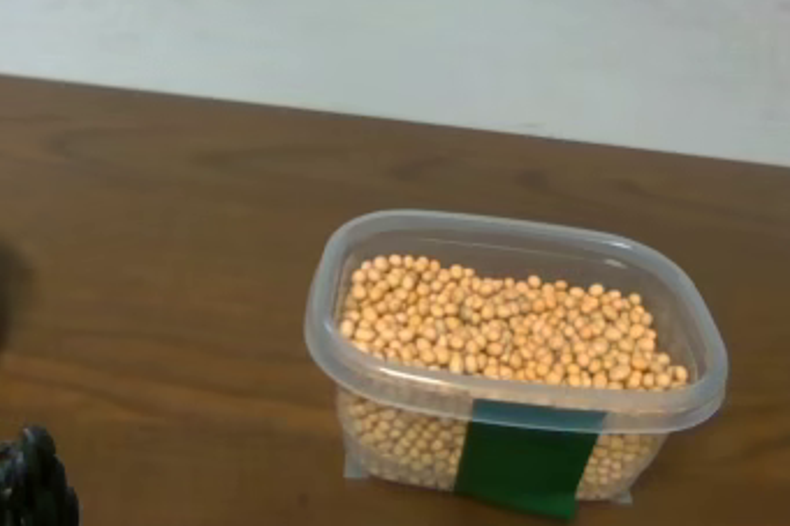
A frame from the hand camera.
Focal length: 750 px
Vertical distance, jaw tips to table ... 16 cm
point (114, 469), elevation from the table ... 0 cm
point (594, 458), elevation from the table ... 3 cm
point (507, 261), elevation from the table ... 6 cm
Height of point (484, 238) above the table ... 6 cm
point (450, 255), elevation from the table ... 6 cm
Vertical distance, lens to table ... 24 cm
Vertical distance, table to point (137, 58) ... 3 cm
